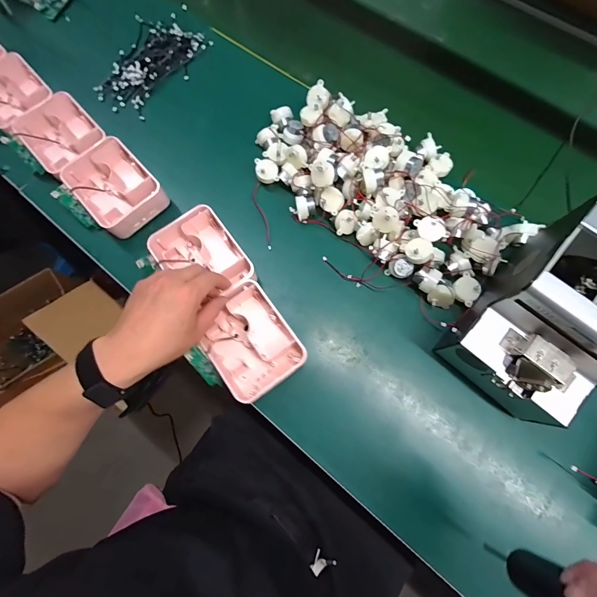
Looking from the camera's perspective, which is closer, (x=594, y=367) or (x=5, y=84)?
(x=594, y=367)

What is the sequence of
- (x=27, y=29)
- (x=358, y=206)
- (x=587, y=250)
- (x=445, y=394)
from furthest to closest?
1. (x=27, y=29)
2. (x=358, y=206)
3. (x=445, y=394)
4. (x=587, y=250)

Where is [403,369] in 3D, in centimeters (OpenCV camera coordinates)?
(13.3, 9.0, 40.5)

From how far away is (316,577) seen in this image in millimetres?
419

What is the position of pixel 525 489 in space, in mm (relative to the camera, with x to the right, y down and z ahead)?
(262, 220, 366)

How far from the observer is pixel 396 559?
44.9cm

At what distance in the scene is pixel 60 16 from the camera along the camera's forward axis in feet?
1.936

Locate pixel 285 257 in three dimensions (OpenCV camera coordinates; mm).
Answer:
(-19, -59, 459)

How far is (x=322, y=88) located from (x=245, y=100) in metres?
0.202

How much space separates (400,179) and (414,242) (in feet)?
0.335

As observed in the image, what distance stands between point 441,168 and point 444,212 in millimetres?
63

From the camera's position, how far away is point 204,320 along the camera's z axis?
356 mm

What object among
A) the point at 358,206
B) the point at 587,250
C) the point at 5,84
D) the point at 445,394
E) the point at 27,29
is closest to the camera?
the point at 587,250

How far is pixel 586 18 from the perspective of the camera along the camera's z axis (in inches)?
22.34

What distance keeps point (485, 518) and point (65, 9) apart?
3.445ft

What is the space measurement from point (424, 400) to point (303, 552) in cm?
26.8

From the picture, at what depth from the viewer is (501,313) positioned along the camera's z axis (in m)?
0.337

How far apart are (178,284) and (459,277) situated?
1.135ft

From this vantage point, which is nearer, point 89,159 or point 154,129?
point 89,159

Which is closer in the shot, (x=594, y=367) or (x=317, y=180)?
(x=594, y=367)

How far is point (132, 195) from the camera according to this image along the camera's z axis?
1.488 ft

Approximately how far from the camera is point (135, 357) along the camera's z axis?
30.1 centimetres

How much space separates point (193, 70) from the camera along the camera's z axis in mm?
556
